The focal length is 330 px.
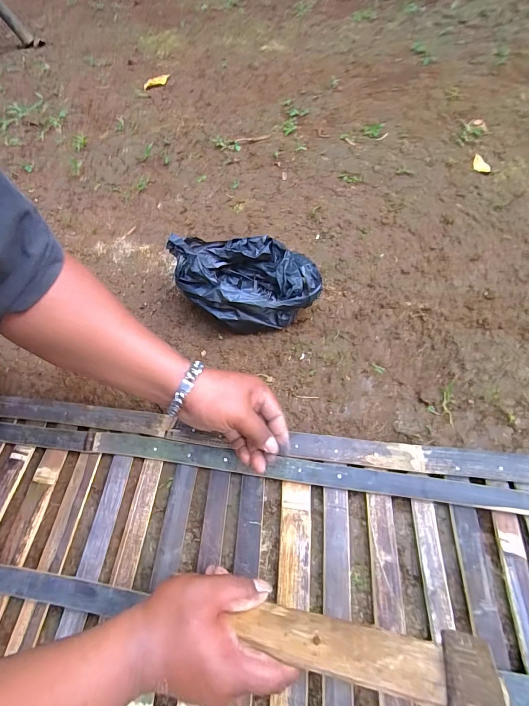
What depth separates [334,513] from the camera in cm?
41.3

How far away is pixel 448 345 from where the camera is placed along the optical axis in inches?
20.48

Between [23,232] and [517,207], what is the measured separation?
2.615ft

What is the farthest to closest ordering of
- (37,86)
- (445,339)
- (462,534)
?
1. (37,86)
2. (445,339)
3. (462,534)

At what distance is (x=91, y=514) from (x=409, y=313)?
1.698 ft

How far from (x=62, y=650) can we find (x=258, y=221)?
602mm

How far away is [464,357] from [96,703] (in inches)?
20.71

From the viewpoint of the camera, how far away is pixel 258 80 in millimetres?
859

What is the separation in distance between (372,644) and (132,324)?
333mm

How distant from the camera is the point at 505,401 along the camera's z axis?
18.89 inches

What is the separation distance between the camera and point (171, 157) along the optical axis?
28.01 inches

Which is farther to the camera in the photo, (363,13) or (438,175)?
(363,13)

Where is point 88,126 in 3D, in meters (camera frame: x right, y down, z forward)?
(-0.488, -0.627, 0.777)

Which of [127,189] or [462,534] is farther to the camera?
[127,189]

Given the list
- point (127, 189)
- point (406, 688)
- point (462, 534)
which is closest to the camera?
point (406, 688)

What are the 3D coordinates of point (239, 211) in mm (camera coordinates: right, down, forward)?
(-54, -294, 630)

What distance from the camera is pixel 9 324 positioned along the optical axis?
0.931 ft

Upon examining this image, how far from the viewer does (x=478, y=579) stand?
39.4cm

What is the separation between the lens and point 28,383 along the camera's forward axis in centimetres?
48.6

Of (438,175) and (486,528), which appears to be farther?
(438,175)

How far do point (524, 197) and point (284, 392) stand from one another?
0.608 metres

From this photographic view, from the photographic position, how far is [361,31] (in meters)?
0.938

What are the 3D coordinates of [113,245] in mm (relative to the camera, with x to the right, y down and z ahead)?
(-303, -218, 602)
